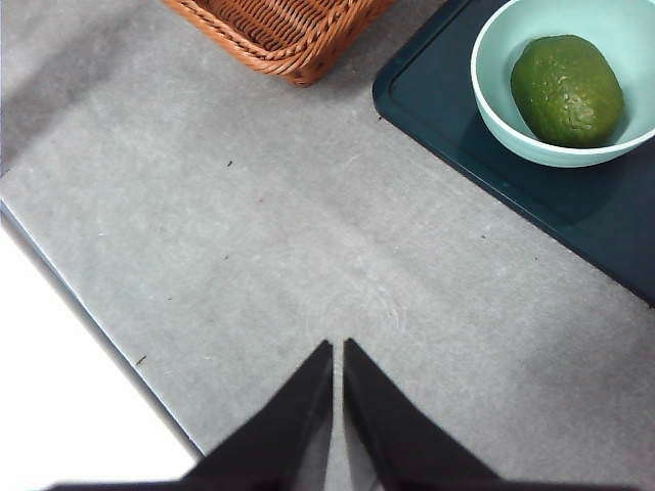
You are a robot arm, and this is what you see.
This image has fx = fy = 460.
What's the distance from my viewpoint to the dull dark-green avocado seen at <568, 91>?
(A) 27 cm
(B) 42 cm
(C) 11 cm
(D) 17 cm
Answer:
A
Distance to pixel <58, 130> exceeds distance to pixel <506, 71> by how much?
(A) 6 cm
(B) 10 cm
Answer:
B
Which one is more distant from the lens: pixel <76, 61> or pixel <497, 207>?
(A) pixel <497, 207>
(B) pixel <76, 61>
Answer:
B
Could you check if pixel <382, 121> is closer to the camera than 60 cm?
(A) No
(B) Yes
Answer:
B
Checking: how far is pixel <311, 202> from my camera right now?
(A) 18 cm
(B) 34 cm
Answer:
B
